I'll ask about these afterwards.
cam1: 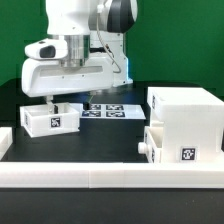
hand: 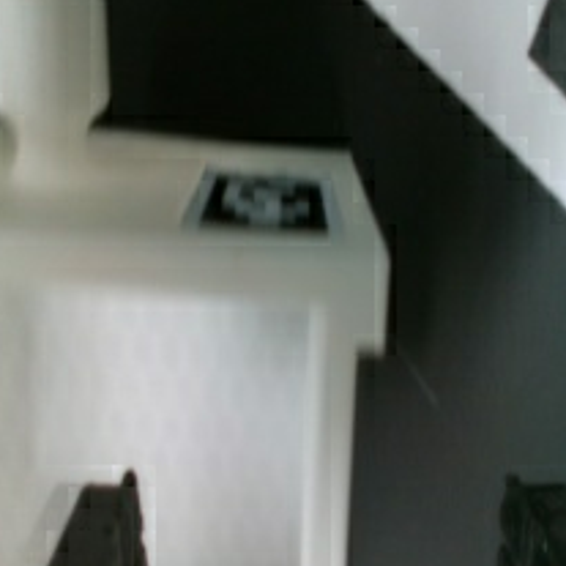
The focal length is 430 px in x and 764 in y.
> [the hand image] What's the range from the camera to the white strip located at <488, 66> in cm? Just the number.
9.4
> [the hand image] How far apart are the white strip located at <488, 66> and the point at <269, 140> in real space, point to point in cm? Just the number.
4.9
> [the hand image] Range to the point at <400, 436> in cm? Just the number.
11.2
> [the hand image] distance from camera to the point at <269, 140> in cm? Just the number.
9.8
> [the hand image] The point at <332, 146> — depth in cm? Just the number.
9.8
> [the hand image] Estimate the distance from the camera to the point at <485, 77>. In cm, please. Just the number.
9.4
